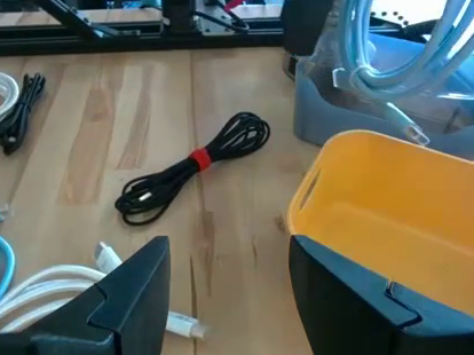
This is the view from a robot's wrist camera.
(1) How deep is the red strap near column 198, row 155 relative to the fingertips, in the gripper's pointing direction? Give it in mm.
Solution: 270 mm
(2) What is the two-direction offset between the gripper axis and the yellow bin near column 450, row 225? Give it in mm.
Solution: right 197 mm, then down 79 mm
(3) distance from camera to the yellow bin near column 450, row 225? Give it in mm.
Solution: 311 mm
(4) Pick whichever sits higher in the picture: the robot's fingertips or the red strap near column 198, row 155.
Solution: the red strap near column 198, row 155
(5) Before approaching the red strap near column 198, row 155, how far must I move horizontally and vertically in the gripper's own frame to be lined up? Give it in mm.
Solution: left 16 mm, then down 41 mm
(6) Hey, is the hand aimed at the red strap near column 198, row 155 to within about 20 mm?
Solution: no
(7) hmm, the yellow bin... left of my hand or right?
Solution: right
